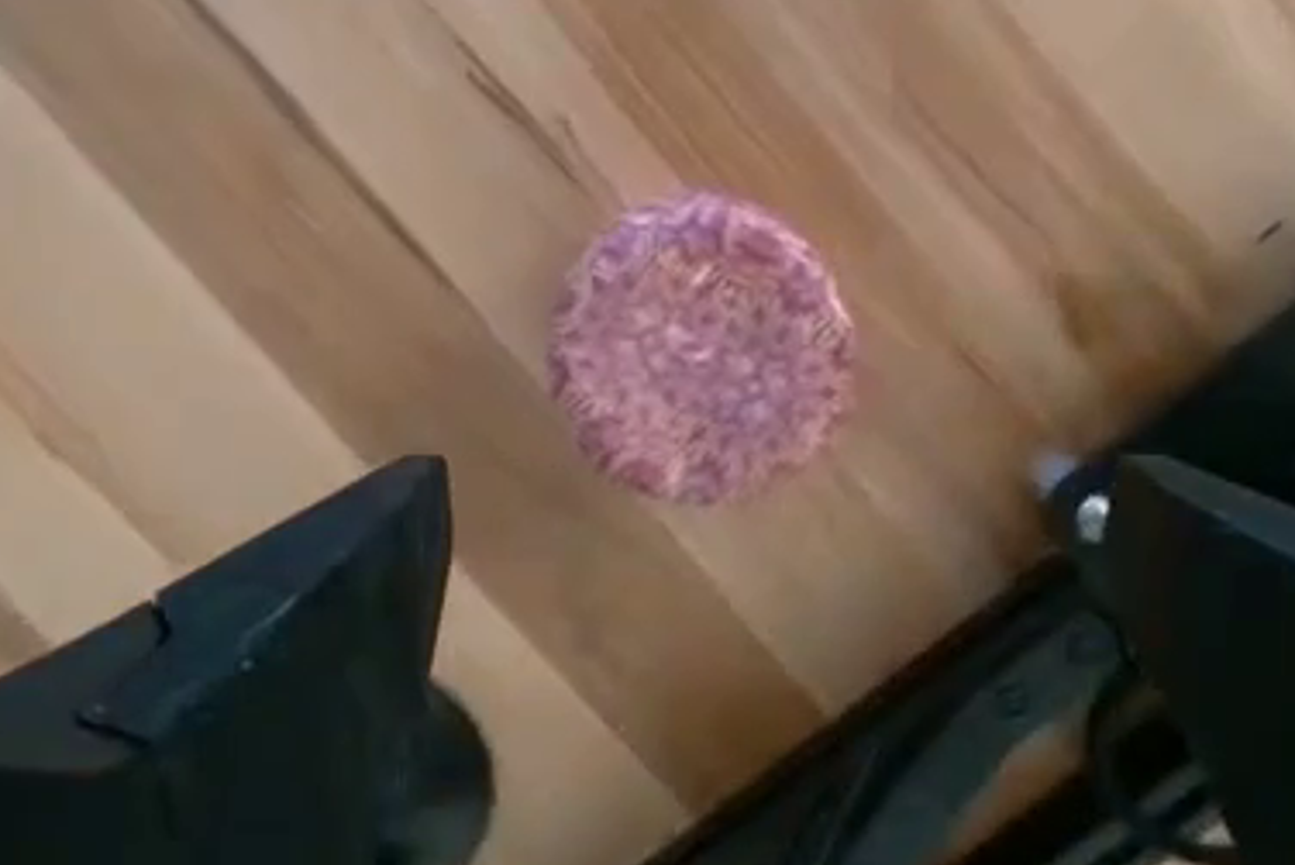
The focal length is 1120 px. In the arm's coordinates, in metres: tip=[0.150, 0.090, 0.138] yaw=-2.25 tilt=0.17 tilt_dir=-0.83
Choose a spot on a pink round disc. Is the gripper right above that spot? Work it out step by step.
Pink round disc: pixel (704, 349)
Going straight down, the gripper lands at: (738, 283)
Gap right in the image ≈ -0.007 m
Gap up in the image ≈ -0.013 m
Image right, in the arm's axes = (cos(yaw), sin(yaw)) = (cos(-2.25), sin(-2.25)) = (-0.628, -0.778)
Image up, in the arm's axes = (-sin(yaw), cos(yaw)) = (0.778, -0.628)
Move = gap right * image right + gap up * image up = -0.007 * (-0.628, -0.778) + (-0.013) * (0.778, -0.628) = (-0.006, 0.014) m
Target = tip + move = (0.150, 0.090) + (-0.006, 0.014) = (0.144, 0.104) m
Distance to move = sqrt((-0.006)^2 + 0.014^2) = 0.015 m
Lined up (within 0.02 m)? 0.015 < 0.02, so yes
